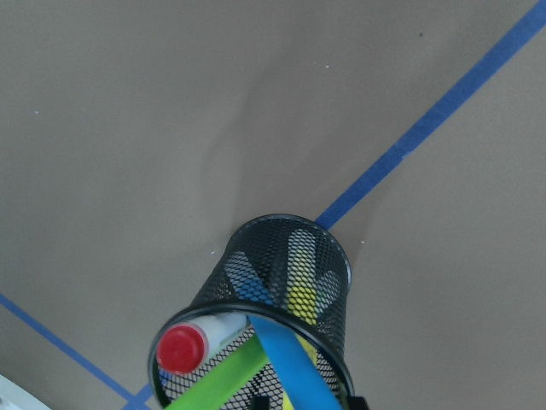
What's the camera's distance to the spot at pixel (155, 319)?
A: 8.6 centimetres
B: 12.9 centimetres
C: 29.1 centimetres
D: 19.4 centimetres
C
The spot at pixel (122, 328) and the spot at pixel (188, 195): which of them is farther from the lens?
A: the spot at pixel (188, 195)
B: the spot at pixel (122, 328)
B
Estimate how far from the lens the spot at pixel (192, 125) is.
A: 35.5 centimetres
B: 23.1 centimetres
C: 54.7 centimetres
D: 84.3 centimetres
B
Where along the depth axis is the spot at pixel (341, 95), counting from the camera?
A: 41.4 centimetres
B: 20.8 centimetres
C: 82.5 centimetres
B
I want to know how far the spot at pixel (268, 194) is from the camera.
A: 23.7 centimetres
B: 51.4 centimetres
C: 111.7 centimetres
A
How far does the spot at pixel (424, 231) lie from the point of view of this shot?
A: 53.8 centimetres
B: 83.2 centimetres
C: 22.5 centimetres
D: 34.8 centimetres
C
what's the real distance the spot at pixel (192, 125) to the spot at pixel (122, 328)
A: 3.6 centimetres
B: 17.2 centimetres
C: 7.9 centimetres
B
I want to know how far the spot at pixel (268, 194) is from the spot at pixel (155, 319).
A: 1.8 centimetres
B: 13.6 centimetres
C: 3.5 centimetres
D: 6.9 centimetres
B
